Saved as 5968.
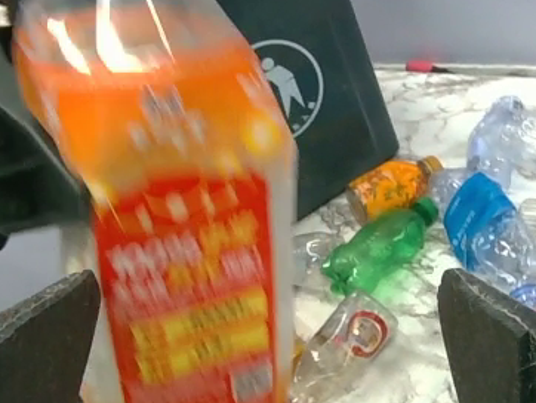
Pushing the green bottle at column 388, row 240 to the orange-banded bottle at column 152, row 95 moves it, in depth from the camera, closer
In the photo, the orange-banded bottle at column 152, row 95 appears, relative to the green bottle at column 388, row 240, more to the left.
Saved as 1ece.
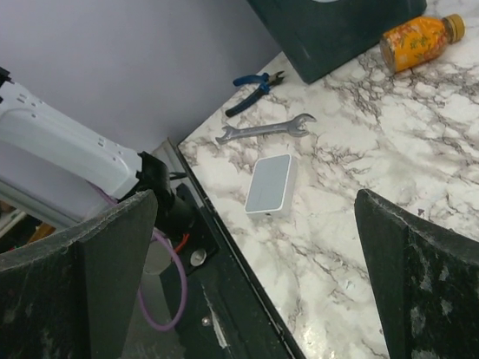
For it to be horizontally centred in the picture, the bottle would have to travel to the left.
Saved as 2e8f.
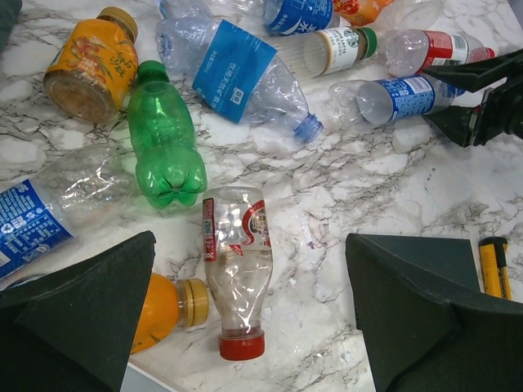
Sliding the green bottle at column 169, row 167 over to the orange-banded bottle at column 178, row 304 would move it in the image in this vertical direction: down.
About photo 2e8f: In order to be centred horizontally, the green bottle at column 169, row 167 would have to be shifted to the right.
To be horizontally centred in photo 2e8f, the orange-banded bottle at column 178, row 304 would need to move right.
